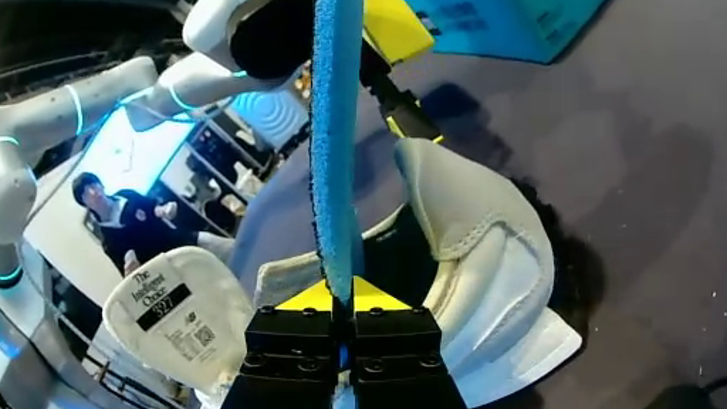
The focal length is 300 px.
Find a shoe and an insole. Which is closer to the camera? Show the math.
Shoe: pixel (482, 244), depth ≈ 9.1 cm
Insole: pixel (335, 74), depth ≈ 6.9 cm
Compare the depths: 6.9 < 9.1
Closer: insole
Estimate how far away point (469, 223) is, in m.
0.092
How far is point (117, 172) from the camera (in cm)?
181.6
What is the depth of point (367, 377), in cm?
6.2
